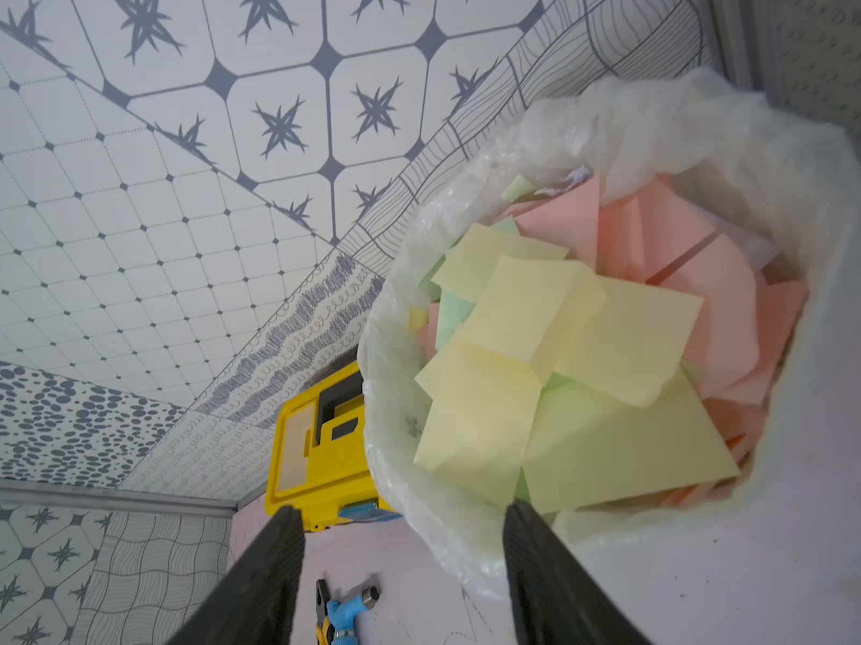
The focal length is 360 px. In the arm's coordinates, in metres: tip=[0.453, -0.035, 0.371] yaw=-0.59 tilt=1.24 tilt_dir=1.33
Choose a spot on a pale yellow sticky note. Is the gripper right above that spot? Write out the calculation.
Pale yellow sticky note: at (606, 451)
Where the gripper would land: (700, 580)
Gap right in the image: about 0.030 m (measured in the arm's xy plane; from this camera angle, the point appears left of the landing spot)
Gap up in the image: about 0.033 m
Image right, in the arm's axes = (cos(yaw), sin(yaw)) = (cos(-0.59), sin(-0.59)) = (0.831, -0.556)
Image up, in the arm's axes = (-sin(yaw), cos(yaw)) = (0.556, 0.831)
Move = gap right * image right + gap up * image up = 0.030 * (0.831, -0.556) + 0.033 * (0.556, 0.831) = (0.043, 0.011) m
Target = tip + move = (0.453, -0.035) + (0.043, 0.011) = (0.496, -0.024) m
Length of the move = sqrt(0.043^2 + 0.011^2) = 0.044 m
Lined up (within 0.02 m)? 0.044 >= 0.02, so no
